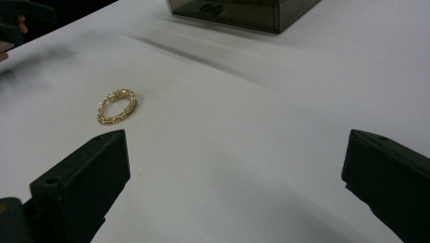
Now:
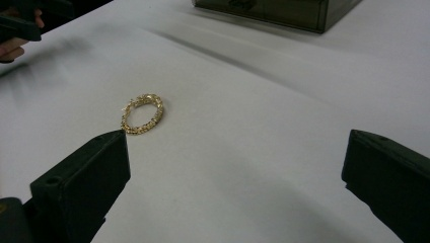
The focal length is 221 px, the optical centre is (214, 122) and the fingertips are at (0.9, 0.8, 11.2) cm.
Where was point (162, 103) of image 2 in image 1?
[134, 96]
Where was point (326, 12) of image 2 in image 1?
[278, 15]
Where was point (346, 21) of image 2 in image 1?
[300, 23]
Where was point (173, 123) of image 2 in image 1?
[145, 113]
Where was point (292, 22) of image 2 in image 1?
[253, 25]
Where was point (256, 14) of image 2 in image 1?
[223, 19]
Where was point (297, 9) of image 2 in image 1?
[256, 13]
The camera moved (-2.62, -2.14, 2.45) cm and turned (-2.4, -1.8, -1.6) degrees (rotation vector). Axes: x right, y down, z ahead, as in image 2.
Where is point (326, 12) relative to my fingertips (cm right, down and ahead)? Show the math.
In image 1: (278, 15)
Lens distortion: small
Corrected for the turn = (278, 15) rotated by (2.4, 1.8, 1.6) degrees = (290, 4)
Shift in x = 290 - 326 = -36 px
Pixels from centre = 290 - 214 = 76 px
Depth = (focal length * move right - pixels from centre * move ahead) / shift = (221 * (-2.62) - 76 * 2.45) / (-36) = (-579.02 - 186.2) / (-36) = -765.22 / (-36) = 21.3 cm
Right of the camera ≈ 11.0 cm
Down from the camera ≈ -10.7 cm
From the fingertips = (right, down, depth) - fingertips = (11.0, -10.7, 21.3) - (0.9, 0.8, 11.2) = (10.1, -11.5, 10.1) cm
Between the fingers? no
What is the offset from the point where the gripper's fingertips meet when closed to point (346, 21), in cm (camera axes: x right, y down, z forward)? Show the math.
In image 1: (300, 23)
Lens distortion: small
Corrected for the turn = (300, 23) rotated by (2.4, 1.8, 1.6) degrees = (313, 13)
Shift in x = 313 - 346 = -33 px
Pixels from centre = 313 - 214 = 99 px
Depth = (focal length * move right - pixels from centre * move ahead) / shift = (221 * (-2.62) - 99 * 2.45) / (-33) = (-579.02 - 242.55) / (-33) = -821.57 / (-33) = 24.9 cm
Right of the camera ≈ 15.1 cm
Down from the camera ≈ -11.5 cm
From the fingertips = (right, down, depth) - fingertips = (15.1, -11.5, 24.9) - (0.9, 0.8, 11.2) = (14.2, -12.3, 13.7) cm
Between the fingers? no
